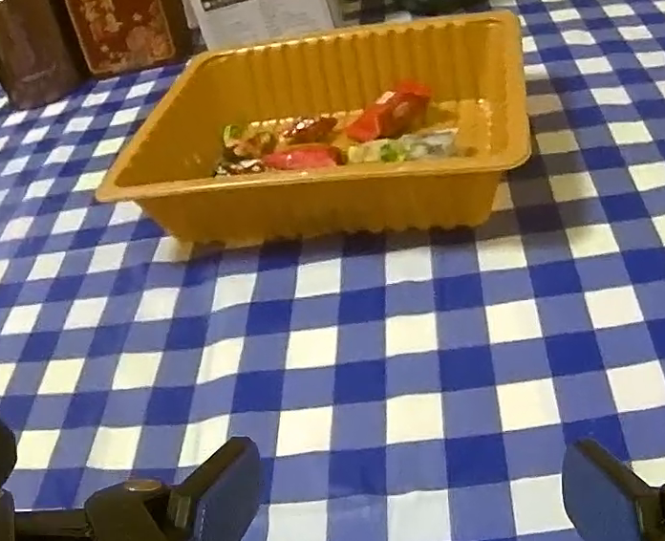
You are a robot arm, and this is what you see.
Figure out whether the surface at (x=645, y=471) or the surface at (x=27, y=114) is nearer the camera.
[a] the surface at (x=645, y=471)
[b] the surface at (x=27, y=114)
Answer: a
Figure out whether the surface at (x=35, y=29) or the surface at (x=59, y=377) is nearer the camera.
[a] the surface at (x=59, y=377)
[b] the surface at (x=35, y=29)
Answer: a
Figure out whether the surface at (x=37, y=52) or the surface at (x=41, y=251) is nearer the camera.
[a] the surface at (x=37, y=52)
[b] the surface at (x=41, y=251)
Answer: b
